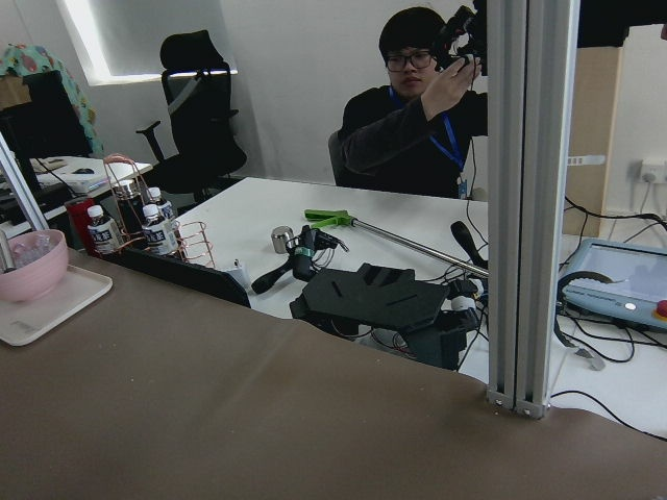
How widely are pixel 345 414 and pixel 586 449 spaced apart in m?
0.277

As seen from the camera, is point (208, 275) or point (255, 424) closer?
point (255, 424)

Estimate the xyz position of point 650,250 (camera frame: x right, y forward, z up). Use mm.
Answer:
(602, 916, -4)

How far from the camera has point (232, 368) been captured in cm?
73.2

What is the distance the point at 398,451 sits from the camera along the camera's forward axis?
1.838 ft

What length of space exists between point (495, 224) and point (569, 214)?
0.659 m

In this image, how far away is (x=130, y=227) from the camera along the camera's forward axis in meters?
1.159

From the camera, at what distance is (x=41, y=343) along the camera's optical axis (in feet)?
2.891

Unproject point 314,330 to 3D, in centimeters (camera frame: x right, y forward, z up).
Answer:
(-3.3, 76.3, -13.0)

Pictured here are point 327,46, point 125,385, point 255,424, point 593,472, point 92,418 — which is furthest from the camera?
point 327,46

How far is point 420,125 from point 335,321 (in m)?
0.549

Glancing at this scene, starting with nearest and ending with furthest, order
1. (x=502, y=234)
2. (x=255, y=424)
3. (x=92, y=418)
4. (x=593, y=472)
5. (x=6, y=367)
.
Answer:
(x=502, y=234), (x=593, y=472), (x=255, y=424), (x=92, y=418), (x=6, y=367)

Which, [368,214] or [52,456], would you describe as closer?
[52,456]

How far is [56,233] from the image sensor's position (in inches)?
42.55

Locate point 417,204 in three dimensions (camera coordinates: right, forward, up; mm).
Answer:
(225, 1315, 120)

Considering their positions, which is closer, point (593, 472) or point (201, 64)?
point (593, 472)

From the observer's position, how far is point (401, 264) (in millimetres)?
1064

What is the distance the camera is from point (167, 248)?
1084mm

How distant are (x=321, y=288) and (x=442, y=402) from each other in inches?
12.05

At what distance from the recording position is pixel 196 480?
0.575 meters

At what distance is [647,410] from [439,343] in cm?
29.0

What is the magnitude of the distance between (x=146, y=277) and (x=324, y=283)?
420mm

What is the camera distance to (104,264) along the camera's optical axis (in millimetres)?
1110
